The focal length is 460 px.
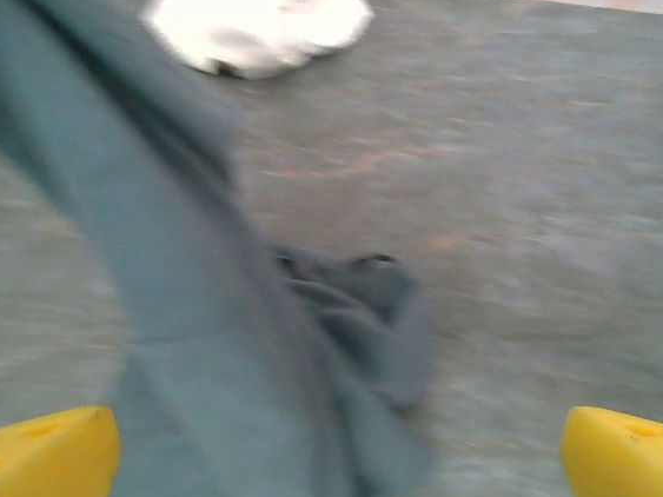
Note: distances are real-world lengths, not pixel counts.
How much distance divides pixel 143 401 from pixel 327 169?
0.852ft

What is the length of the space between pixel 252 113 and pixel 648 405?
441mm

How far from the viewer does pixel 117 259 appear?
6.96 inches

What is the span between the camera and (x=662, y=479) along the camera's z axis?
6.5 cm

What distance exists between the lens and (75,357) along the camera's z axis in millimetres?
392

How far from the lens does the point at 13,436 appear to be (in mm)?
77

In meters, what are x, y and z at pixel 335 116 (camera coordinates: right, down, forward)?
(0.004, -0.138, 0.483)

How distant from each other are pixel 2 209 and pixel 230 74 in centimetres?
28.0

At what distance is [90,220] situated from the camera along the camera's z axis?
17.0 cm

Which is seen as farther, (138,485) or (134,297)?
(138,485)

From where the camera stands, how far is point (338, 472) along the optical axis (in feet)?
0.890

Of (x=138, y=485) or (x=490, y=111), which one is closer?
(x=138, y=485)

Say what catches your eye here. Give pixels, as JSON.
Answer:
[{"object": "blurred t-shirt", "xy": [181, 260]}]

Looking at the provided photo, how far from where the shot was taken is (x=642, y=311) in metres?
0.350

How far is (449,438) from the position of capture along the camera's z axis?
1.068 ft

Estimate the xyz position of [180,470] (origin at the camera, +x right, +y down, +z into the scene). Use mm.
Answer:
(-104, 153, 315)

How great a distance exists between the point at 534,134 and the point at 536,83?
0.228 feet

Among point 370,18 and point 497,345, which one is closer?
point 497,345
